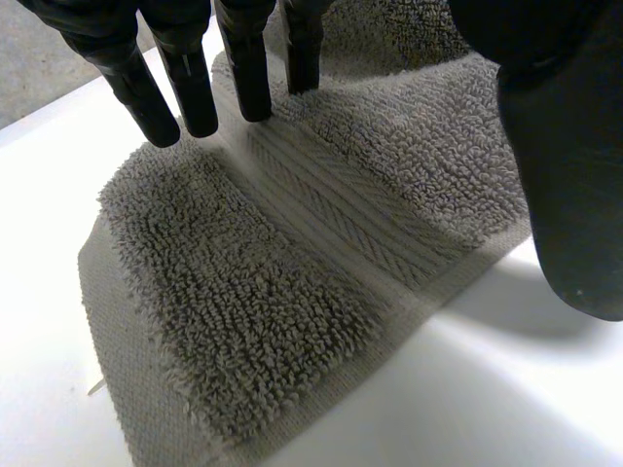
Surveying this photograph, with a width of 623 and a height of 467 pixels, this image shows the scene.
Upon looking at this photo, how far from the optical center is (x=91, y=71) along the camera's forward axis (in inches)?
23.23

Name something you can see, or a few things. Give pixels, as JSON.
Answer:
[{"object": "towel", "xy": [292, 253]}]
